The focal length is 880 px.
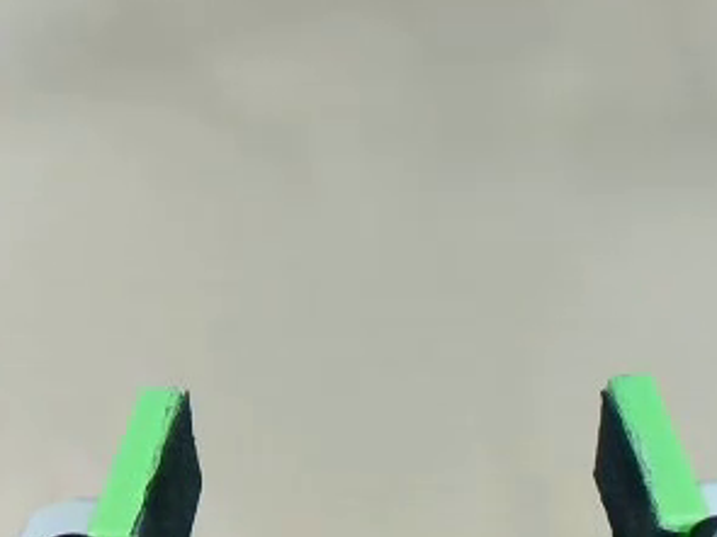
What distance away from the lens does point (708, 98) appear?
0.405 metres

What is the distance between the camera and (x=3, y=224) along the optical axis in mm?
399

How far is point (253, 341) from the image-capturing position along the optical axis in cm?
36.2

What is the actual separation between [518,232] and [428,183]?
0.047 meters

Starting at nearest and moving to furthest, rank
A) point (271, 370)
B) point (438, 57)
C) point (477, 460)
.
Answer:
1. point (477, 460)
2. point (271, 370)
3. point (438, 57)

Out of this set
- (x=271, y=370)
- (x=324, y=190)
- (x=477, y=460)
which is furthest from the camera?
(x=324, y=190)

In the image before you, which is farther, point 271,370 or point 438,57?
point 438,57

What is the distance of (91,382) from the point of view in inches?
14.09

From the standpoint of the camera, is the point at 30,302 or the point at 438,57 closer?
the point at 30,302

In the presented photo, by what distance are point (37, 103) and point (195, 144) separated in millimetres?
96

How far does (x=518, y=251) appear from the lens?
1.225ft

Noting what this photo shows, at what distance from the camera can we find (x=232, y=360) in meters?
0.359

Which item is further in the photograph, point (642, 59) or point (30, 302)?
point (642, 59)

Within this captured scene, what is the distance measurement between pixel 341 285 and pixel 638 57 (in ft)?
0.631

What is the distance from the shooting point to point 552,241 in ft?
1.226

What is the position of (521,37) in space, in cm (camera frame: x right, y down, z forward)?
(8.2, -11.6, 42.9)

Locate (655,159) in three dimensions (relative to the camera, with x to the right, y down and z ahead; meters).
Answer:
(0.137, -0.049, 0.391)

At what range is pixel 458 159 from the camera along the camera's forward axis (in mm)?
398

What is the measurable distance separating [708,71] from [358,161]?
18.4 cm

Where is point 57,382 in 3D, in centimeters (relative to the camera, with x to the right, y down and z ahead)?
(-12.8, 5.0, 35.9)

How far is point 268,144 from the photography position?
40.8 cm

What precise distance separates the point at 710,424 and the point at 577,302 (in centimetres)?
7.6

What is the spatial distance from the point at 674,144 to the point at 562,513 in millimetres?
183
